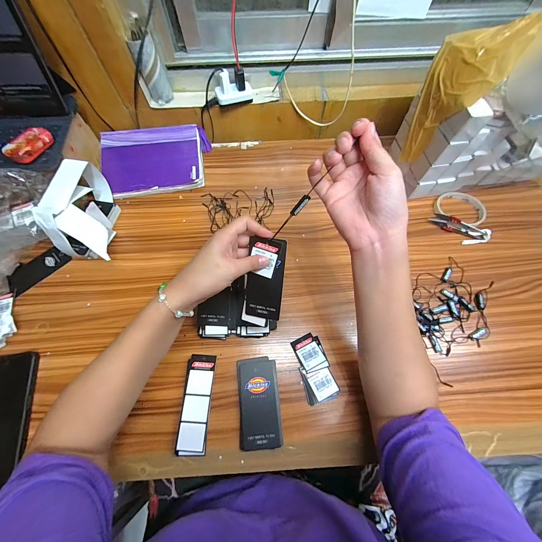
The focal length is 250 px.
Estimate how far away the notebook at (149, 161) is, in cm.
51.5
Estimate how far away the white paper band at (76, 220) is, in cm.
42.5
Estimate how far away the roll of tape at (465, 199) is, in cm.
48.3
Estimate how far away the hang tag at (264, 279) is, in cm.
32.4
